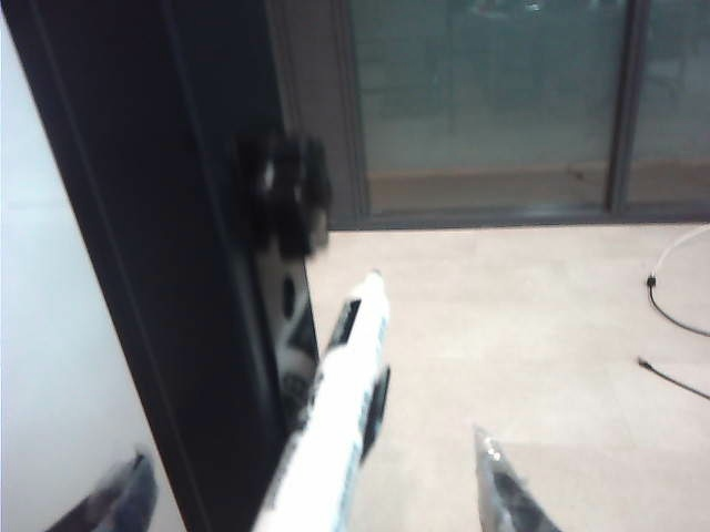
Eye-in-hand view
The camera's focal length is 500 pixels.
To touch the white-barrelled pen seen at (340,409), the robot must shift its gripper 0 cm right, 0 cm up and 1 cm forward.
